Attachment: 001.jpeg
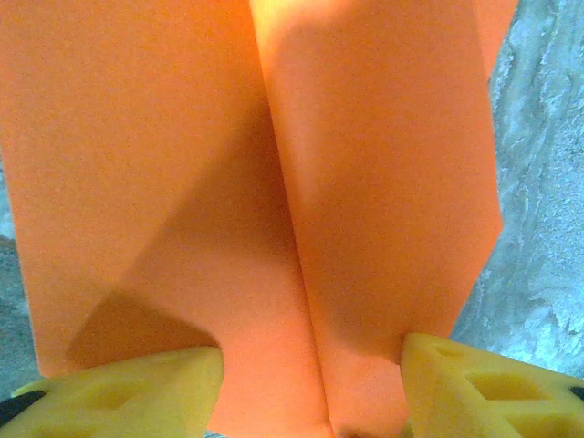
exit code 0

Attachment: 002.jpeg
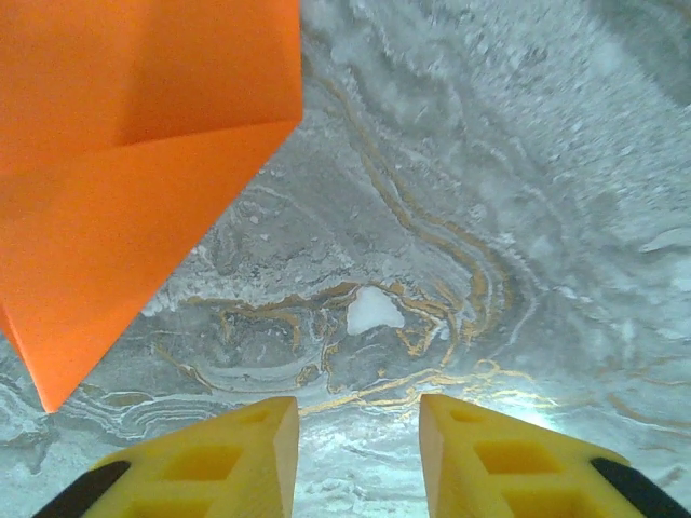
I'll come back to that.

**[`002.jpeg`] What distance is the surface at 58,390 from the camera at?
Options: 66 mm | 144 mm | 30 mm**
144 mm

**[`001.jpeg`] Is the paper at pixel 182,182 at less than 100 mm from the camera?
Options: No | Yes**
Yes

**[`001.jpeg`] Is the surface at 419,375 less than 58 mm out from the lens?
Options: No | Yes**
No

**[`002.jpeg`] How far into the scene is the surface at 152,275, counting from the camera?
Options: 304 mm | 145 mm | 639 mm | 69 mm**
145 mm

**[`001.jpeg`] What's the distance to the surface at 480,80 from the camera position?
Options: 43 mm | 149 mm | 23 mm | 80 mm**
80 mm

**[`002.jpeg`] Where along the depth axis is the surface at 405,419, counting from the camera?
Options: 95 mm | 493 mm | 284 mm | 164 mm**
164 mm

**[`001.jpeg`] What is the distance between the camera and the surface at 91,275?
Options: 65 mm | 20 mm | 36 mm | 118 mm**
65 mm

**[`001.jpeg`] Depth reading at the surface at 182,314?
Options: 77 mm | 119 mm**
77 mm

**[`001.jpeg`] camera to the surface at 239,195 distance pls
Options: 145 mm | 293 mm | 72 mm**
72 mm

